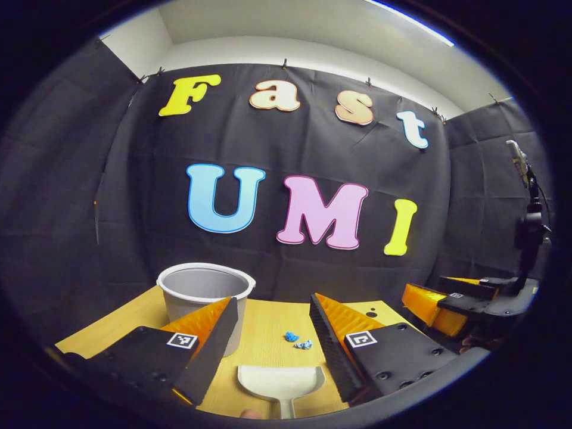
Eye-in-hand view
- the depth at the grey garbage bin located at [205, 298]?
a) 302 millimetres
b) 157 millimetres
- a)
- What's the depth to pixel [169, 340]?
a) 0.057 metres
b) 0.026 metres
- a)
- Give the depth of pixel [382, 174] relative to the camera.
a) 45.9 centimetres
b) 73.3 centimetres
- b)
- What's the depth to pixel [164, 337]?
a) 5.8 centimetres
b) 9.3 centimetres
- a)
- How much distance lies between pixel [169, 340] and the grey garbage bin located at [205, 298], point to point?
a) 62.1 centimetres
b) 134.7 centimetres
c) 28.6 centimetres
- c)
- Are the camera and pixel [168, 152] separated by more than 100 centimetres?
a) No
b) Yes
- a)
